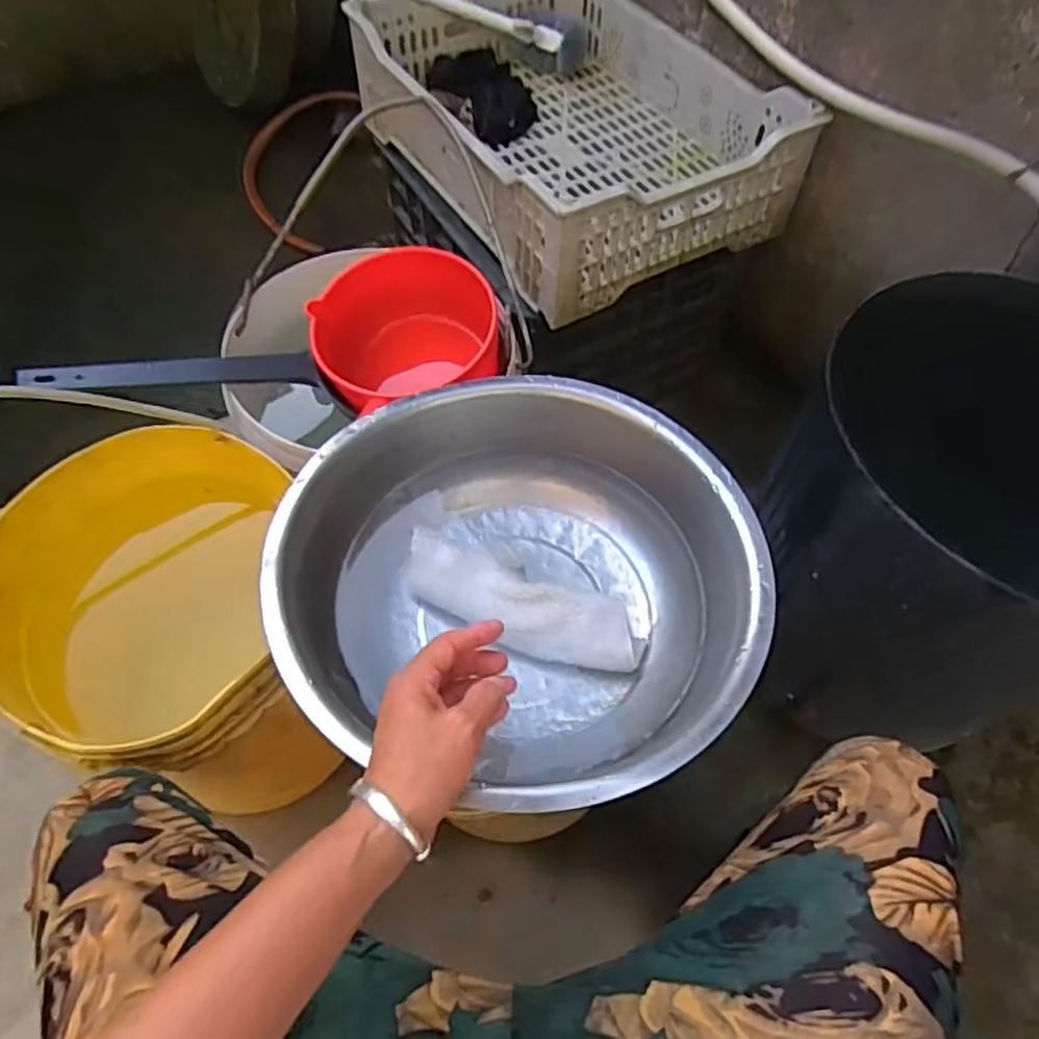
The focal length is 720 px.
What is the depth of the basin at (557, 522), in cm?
56.8
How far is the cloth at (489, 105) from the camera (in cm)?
107.2
